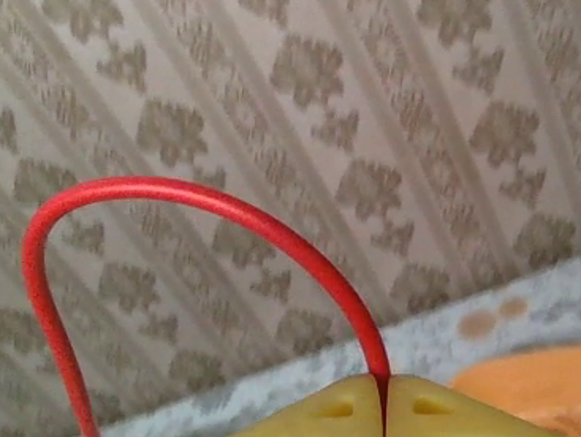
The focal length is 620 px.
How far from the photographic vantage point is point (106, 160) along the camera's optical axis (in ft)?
1.996

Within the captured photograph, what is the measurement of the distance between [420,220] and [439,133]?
9.8 centimetres

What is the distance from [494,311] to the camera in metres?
0.615

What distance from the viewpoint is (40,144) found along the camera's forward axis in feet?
1.980

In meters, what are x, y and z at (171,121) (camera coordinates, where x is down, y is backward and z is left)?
(-0.090, -0.580, 0.107)

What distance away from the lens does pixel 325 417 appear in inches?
3.15

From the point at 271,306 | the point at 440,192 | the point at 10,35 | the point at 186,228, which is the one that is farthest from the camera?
the point at 271,306

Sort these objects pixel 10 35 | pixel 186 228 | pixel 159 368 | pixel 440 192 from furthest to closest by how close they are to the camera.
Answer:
1. pixel 159 368
2. pixel 186 228
3. pixel 440 192
4. pixel 10 35

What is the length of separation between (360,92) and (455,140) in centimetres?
10.2

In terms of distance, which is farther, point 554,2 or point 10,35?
point 10,35

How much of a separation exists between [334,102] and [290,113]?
0.042m

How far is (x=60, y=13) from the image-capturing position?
1.746ft

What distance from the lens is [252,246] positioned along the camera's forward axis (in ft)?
2.136

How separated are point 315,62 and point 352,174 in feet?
0.386

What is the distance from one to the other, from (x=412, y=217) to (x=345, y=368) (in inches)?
6.93

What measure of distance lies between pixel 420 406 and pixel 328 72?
485 mm

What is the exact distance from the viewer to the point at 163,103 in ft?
1.874

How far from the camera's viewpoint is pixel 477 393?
1.623 feet

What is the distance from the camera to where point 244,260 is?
2.172 ft

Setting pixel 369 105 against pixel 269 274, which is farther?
pixel 269 274

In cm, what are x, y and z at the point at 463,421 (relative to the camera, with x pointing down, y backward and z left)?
(2.5, -7.5, -2.1)

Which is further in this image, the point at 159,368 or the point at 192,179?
the point at 159,368

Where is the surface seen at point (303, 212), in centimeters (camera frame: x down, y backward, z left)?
(-0.6, -62.5, -1.4)
